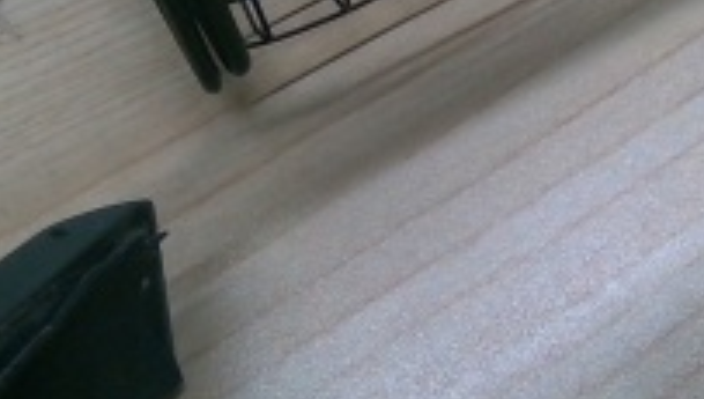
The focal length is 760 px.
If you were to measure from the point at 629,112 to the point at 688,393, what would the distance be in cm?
4.3

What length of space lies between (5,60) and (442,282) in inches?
3.16

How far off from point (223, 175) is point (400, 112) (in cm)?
2.8

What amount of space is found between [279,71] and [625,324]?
6.6 cm

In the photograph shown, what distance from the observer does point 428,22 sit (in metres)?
0.123

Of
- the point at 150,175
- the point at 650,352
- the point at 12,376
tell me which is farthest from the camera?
the point at 150,175

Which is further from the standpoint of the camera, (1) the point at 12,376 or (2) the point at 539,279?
(2) the point at 539,279

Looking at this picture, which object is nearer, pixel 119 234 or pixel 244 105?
pixel 119 234

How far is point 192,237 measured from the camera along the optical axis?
11.2 centimetres

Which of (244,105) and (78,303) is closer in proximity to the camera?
(78,303)

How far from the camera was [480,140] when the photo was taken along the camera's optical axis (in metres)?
0.112

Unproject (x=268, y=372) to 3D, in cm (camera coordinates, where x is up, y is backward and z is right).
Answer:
(-2.3, -10.2, -1.0)

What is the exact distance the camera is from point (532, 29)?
120 millimetres

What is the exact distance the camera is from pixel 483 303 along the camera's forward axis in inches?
4.02

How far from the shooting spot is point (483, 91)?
116 millimetres

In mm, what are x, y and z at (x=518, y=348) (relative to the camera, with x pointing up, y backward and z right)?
(-20, -99, 22)

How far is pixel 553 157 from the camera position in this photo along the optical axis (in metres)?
0.110

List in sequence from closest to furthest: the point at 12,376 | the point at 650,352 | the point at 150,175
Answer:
the point at 12,376 → the point at 650,352 → the point at 150,175

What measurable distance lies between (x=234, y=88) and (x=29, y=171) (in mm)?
32

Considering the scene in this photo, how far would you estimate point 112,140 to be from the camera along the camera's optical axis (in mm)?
121

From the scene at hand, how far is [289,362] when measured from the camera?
10.2 centimetres

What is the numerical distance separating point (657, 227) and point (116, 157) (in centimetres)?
8.1

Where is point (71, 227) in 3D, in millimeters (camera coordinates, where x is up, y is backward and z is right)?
(-3, -80, -28)
